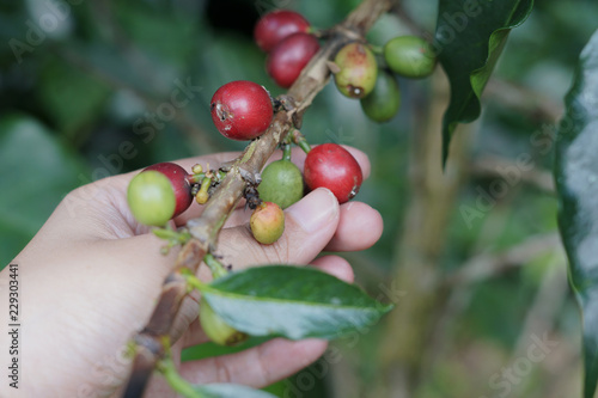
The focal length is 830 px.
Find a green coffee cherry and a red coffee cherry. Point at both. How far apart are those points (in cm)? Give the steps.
Green coffee cherry: pixel (355, 71), depth ≈ 22.6 cm
Red coffee cherry: pixel (242, 110), depth ≈ 20.5 cm
Gap in the image plane ≈ 3.2 cm
Depth gap = 22.6 - 20.5 = 2.1 cm
Distance = sqrt(gap in the image plane^2 + depth gap^2) = sqrt(3.2^2 + 2.1^2) = 3.8 cm
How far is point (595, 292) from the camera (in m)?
0.180
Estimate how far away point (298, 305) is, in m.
0.172
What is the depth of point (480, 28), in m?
0.210
